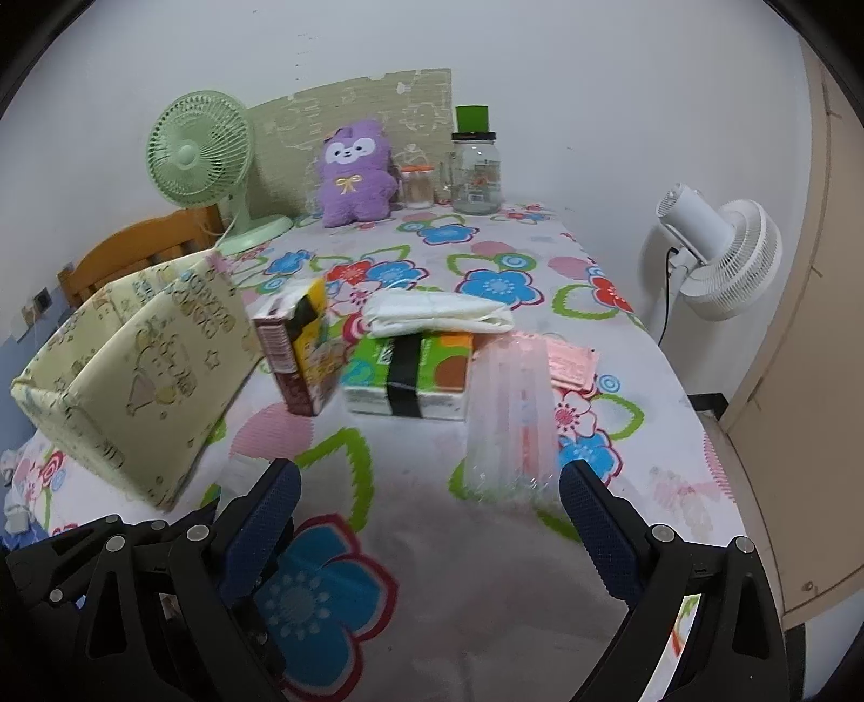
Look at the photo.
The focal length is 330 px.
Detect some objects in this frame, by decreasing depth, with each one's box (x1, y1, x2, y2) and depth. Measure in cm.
- glass jar: [400, 165, 435, 209]; 51.7 cm
- purple plush toy: [318, 120, 398, 227]; 47.6 cm
- glass jar: [449, 132, 502, 215]; 44.4 cm
- pink packet: [514, 332, 598, 390]; 19.9 cm
- white folded cloth: [363, 288, 514, 337]; 18.7 cm
- clear plastic bag: [464, 334, 559, 503]; 14.8 cm

